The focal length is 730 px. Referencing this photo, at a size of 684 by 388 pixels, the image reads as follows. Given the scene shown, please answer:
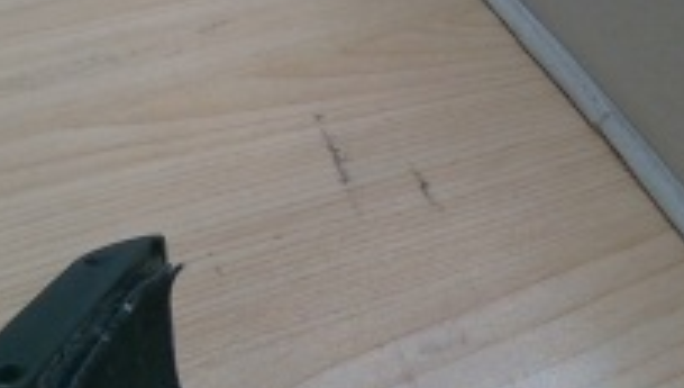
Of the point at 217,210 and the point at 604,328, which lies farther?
the point at 217,210

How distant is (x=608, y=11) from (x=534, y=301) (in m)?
0.087

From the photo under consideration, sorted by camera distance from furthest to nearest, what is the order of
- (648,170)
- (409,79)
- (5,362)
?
(409,79) → (648,170) → (5,362)

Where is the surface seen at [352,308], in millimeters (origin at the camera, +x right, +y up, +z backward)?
(3, -30, -190)

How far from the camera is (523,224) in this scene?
0.204 metres

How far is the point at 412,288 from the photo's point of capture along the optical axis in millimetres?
192

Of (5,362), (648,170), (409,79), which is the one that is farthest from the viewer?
(409,79)

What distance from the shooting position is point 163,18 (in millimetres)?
263

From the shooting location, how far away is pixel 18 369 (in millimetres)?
67

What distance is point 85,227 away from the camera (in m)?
0.207

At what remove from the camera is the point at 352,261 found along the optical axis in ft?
0.651

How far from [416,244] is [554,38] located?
0.294ft

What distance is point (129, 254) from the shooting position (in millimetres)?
91

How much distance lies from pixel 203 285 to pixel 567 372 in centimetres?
9.6

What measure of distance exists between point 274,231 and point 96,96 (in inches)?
3.18

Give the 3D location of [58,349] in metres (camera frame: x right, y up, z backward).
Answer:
(-0.027, -0.015, -0.070)

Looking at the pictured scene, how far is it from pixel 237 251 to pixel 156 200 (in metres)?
0.031

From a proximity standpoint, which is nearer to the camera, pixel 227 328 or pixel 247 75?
pixel 227 328

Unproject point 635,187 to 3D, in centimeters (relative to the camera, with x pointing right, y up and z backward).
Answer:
(8.6, 0.2, -21.2)

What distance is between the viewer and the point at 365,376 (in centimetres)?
17.8

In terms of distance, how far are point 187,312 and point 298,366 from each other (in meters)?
0.033

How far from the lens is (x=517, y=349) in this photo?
0.594 ft

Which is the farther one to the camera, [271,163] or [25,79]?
[25,79]
